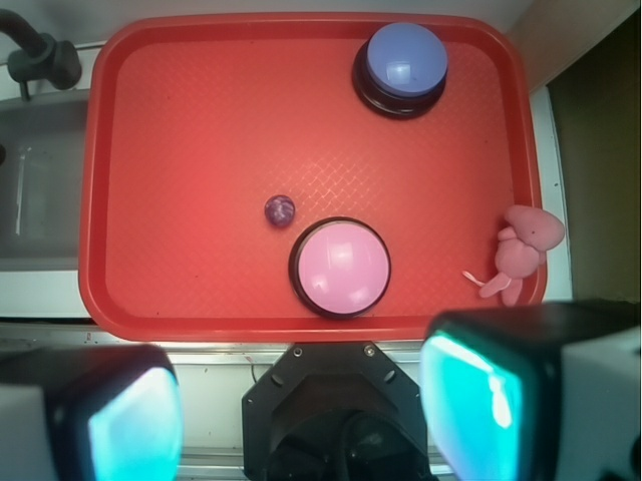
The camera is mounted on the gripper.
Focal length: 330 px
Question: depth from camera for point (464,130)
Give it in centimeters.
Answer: Around 30.4 centimeters

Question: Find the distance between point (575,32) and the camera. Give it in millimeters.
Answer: Around 232 millimeters

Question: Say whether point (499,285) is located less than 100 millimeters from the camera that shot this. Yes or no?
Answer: No

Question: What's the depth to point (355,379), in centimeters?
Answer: Around 26.2 centimeters

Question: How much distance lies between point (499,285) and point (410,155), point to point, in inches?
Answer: Around 5.4 inches

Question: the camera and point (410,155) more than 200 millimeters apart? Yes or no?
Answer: Yes

